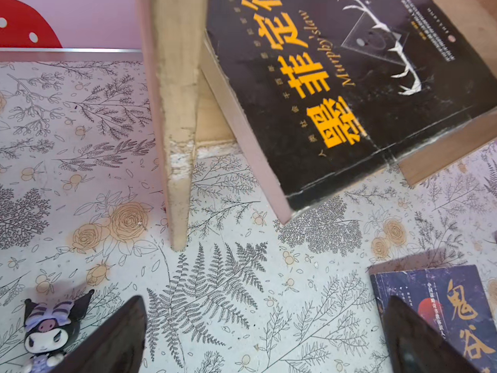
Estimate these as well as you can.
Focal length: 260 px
1. Which way should the book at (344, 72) slide to reach the farther side edge of the photo, right or left?
[1] left
[2] right
1
2. Which side of the frame should the arm head for if it wants to touch the book: left or right?
[1] right
[2] left
1
